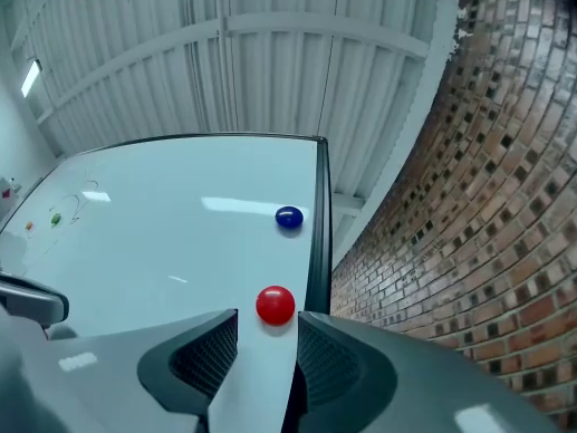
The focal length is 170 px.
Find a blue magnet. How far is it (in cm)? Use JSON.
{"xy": [289, 218], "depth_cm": 17.4}
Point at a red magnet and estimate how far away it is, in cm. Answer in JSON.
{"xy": [276, 305], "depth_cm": 11.9}
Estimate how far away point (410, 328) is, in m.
0.629
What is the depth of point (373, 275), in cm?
112.9
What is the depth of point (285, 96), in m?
1.160
